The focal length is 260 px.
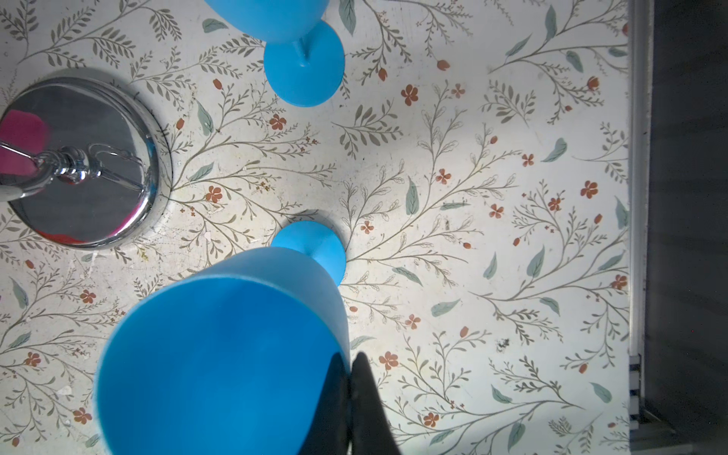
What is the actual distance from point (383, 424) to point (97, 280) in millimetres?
326

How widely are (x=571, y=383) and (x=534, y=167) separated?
0.717 feet

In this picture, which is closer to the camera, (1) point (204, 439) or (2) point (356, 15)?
(1) point (204, 439)

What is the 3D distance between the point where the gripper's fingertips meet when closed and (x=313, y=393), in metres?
0.046

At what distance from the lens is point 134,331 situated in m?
0.090

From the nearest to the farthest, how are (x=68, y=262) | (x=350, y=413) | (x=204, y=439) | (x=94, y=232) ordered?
1. (x=350, y=413)
2. (x=204, y=439)
3. (x=94, y=232)
4. (x=68, y=262)

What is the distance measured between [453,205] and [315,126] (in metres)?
0.153

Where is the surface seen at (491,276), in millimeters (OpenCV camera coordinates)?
(144, 53, 259)

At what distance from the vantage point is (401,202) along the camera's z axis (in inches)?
9.90

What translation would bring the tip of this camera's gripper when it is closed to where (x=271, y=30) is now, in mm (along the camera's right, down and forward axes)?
(-39, -141, 35)

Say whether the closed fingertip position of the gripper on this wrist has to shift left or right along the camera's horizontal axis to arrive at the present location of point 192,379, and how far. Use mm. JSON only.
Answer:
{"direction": "left", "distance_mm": 72}

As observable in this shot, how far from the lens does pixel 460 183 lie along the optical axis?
250mm

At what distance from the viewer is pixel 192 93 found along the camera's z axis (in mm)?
240

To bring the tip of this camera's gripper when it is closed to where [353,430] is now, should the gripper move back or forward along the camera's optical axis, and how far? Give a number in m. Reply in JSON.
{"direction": "back", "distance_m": 0.034}

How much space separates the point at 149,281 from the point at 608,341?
477 millimetres

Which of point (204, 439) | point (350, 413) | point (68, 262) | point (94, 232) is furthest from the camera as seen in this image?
point (68, 262)

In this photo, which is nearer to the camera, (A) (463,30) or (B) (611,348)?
(A) (463,30)

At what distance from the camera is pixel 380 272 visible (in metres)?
0.258

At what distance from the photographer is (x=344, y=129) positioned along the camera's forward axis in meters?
0.244

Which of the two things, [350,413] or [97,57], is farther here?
[97,57]

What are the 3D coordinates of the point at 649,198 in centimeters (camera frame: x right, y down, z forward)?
(30.7, -2.2, 26.1)

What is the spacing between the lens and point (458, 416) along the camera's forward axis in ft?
0.896

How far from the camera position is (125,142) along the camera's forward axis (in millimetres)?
227

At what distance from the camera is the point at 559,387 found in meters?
0.271

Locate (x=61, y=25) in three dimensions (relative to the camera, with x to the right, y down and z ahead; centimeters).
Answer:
(-26.5, -16.9, 23.3)

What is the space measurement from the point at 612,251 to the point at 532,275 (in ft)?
0.275
